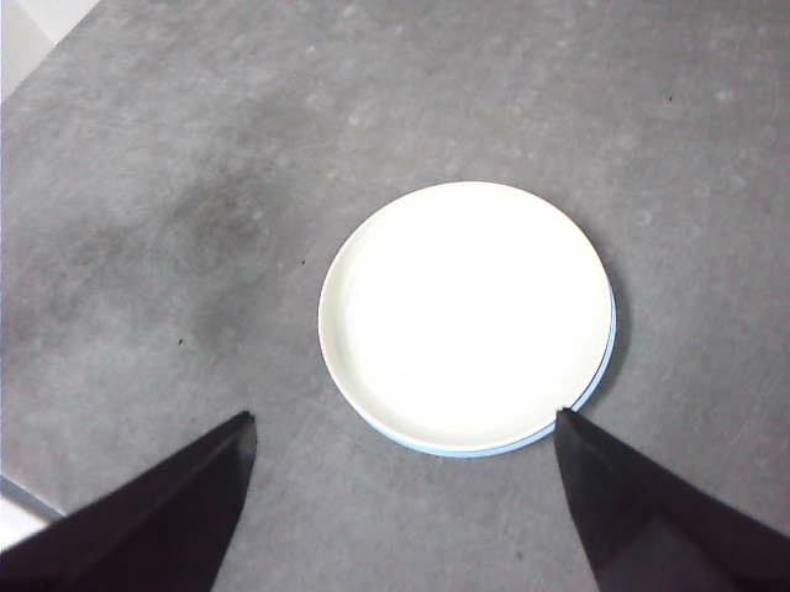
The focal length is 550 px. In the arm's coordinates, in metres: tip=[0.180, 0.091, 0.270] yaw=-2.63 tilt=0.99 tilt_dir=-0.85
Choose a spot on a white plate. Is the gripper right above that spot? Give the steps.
White plate: pixel (467, 305)
Going straight down, the gripper lands at: (530, 578)
Error right in the picture ≈ -0.023 m
Error up in the picture ≈ 0.182 m
Picture right, in the arm's axes = (cos(yaw), sin(yaw)) = (cos(-2.63), sin(-2.63)) = (-0.872, -0.490)
Picture up, in the arm's axes = (-sin(yaw), cos(yaw)) = (0.490, -0.872)
Move = error right · picture right + error up · picture up = -0.023 · (-0.872, -0.490) + 0.182 · (0.490, -0.872) = (0.109, -0.147) m
Goal = tip + move = (0.180, 0.091) + (0.109, -0.147) = (0.289, -0.056) m
Length of the move = √(0.109² + (-0.147)²) = 0.183 m
Lined up (within 0.02 m)? 0.183 ≥ 0.02, so no
